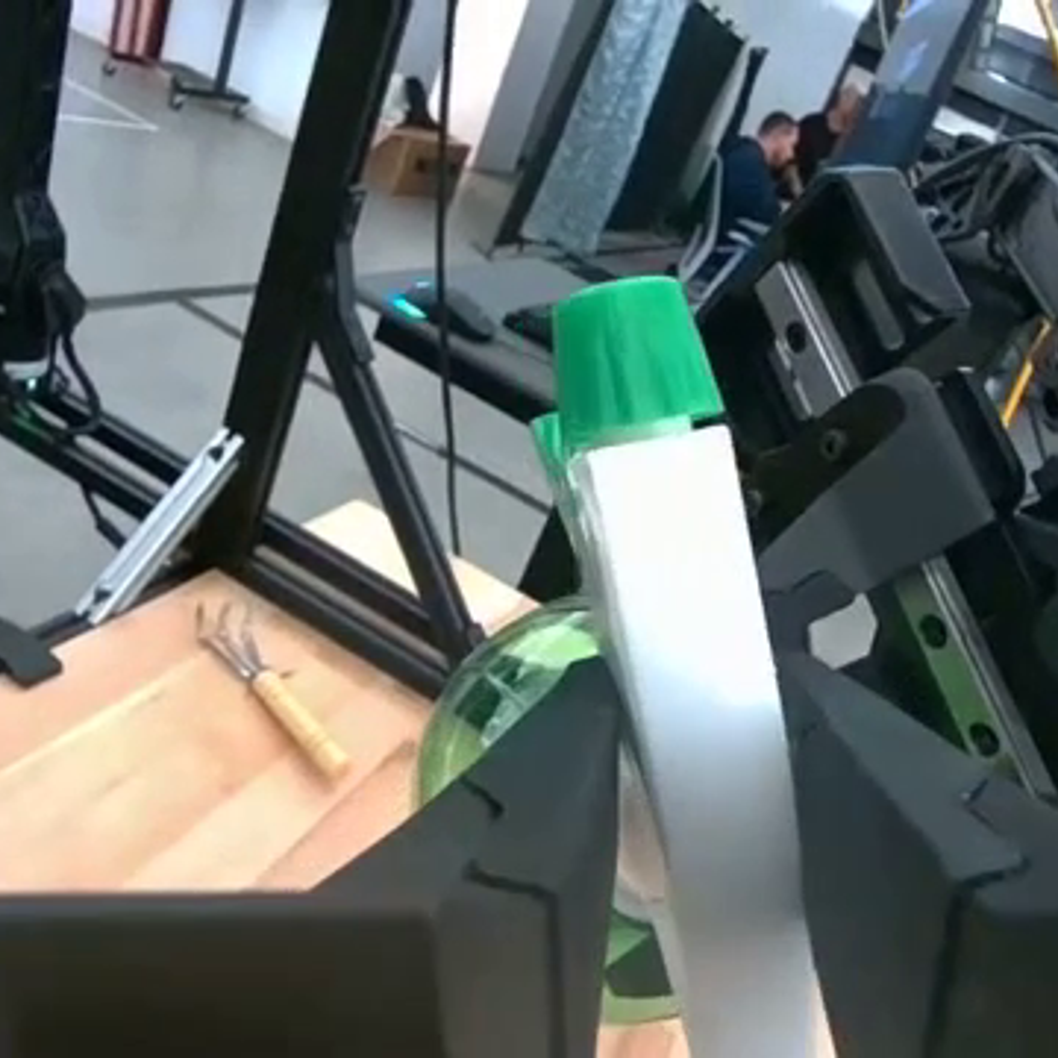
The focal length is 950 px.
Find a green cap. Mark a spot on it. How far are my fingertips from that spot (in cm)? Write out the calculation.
Where the fingertips would meet: at (703, 699), depth ≈ 10.9 cm
Green cap: at (627, 342), depth ≈ 9.9 cm
Forward = object depth - fingertip depth = 9.9 - 10.9 = -1.0 cm
Right of the fingertips ≈ -0.9 cm
Down from the fingertips ≈ -3.9 cm
Total distance = sqrt(forward^2 + right^2 + down^2) = sqrt((-1.0)^2 + (-0.9)^2 + (-3.9)^2) = 4.1 cm
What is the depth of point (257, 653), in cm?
63.8
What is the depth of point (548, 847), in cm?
6.3
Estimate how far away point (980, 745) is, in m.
0.164
